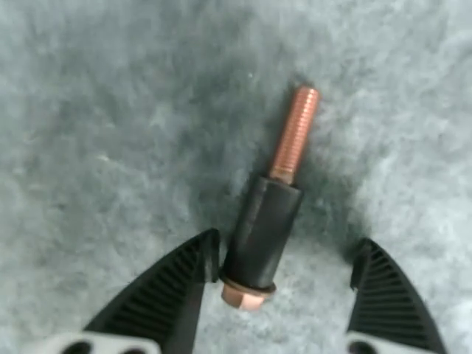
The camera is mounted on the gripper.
How far does the camera sit from the copper bolt located at (289, 153)? Use a full sentence. -> In camera coordinates, the copper bolt located at (289, 153) has a depth of 106 millimetres.
Before I go further, how long is the copper bolt located at (289, 153)? Use a full sentence. -> The object referred to as the copper bolt located at (289, 153) is roughly 31 millimetres long.
